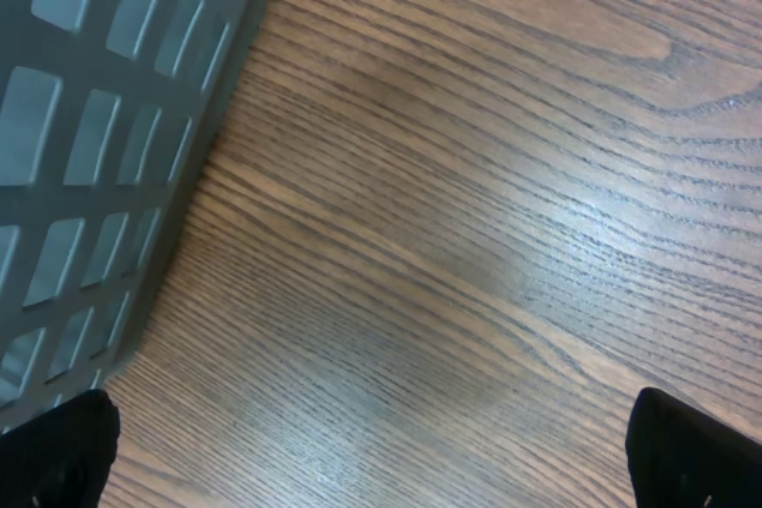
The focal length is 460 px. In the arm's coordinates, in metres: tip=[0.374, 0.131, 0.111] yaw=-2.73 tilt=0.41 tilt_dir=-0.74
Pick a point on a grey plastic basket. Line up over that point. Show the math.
Grey plastic basket: at (68, 91)
Where the gripper would land: (403, 308)
Error right in the picture: about -0.072 m
Error up in the picture: about 0.071 m
Picture right, in the arm's axes = (cos(yaw), sin(yaw)) = (cos(-2.73), sin(-2.73)) = (-0.916, -0.400)
Picture up, in the arm's axes = (-sin(yaw), cos(yaw)) = (0.400, -0.916)
Move = error right * picture right + error up * picture up = -0.072 * (-0.916, -0.400) + 0.071 * (0.400, -0.916) = (0.094, -0.036) m
New position = tip + move = (0.374, 0.131) + (0.094, -0.036) = (0.468, 0.095) m
Length of the move = sqrt(0.094^2 + (-0.036)^2) = 0.101 m
Lined up before the move (within 0.02 m)? 0.101 >= 0.02, so no
